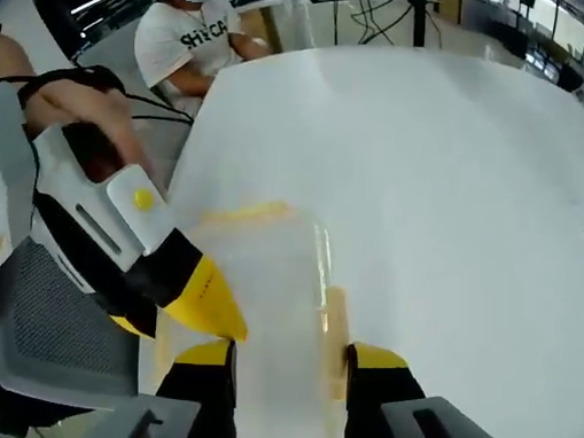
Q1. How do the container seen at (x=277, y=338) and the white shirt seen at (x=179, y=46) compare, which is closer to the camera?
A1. the container

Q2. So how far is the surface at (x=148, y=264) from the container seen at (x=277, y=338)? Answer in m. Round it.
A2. ~0.14 m

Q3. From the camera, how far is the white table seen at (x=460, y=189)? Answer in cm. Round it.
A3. ~22 cm

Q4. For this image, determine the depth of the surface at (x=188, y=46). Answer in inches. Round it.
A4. ~21 in

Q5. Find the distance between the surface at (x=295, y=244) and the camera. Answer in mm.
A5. ~225 mm

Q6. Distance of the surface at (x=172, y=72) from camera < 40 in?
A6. yes

